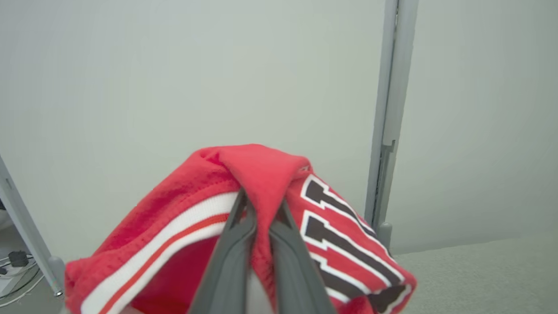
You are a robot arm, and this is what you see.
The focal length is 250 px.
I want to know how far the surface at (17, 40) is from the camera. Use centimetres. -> 46.8 centimetres
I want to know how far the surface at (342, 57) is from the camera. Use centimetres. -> 58.0 centimetres
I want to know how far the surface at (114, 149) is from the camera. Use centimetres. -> 57.5 centimetres
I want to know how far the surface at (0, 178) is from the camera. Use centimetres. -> 55.2 centimetres
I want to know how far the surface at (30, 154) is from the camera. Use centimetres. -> 54.6 centimetres
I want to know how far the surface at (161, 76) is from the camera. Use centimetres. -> 53.9 centimetres
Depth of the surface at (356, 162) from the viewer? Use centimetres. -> 67.8 centimetres
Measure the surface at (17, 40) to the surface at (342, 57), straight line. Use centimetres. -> 70.3 centimetres
